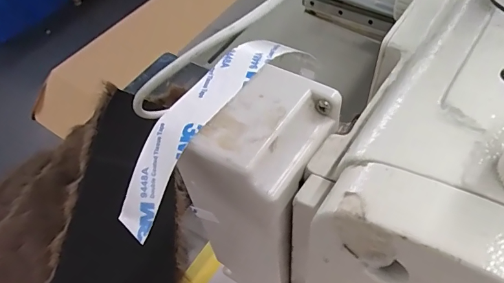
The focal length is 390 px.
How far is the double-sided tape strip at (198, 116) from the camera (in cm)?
13.9
